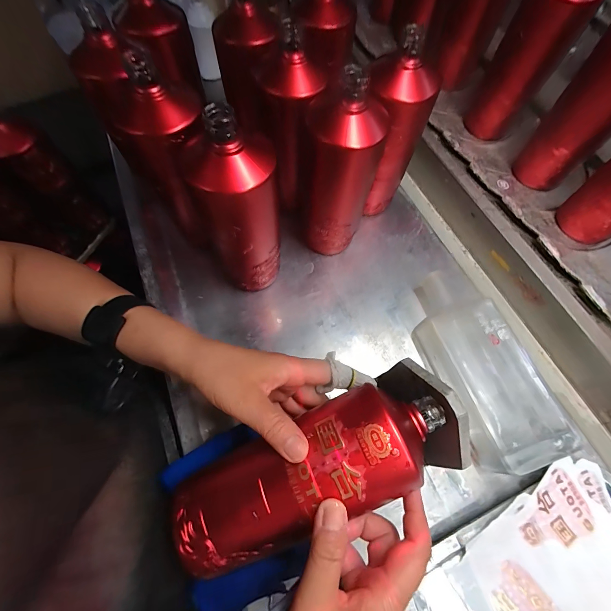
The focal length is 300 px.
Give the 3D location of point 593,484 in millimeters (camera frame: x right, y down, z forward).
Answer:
(293, 182, 302)

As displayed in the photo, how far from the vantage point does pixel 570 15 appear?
1.187 feet

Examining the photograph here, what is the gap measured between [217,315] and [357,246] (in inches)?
8.54

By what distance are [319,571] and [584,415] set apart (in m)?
0.394

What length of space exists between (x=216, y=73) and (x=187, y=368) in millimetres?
667

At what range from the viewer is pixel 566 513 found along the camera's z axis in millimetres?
296

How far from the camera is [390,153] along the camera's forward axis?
13.89 inches

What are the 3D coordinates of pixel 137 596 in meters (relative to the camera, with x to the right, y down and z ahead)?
(-0.123, 0.213, 0.218)

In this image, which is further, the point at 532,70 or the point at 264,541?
the point at 532,70

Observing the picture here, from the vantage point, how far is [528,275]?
15.23 inches

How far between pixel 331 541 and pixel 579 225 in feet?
1.582

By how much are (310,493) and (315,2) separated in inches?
19.21

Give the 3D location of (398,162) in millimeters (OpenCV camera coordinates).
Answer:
(116, -178, 370)

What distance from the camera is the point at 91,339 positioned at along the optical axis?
270 millimetres

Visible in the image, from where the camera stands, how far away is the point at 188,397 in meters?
0.326

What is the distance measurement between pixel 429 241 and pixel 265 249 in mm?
258

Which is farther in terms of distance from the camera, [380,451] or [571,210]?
[571,210]

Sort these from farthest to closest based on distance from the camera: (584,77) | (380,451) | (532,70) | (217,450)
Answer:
(532,70) > (584,77) > (217,450) > (380,451)

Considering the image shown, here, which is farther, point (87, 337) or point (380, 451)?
point (87, 337)

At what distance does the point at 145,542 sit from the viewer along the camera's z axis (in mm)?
237

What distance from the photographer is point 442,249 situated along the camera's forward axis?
0.432 metres

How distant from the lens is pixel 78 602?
0.609ft

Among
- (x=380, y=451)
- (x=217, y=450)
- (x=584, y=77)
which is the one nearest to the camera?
(x=380, y=451)
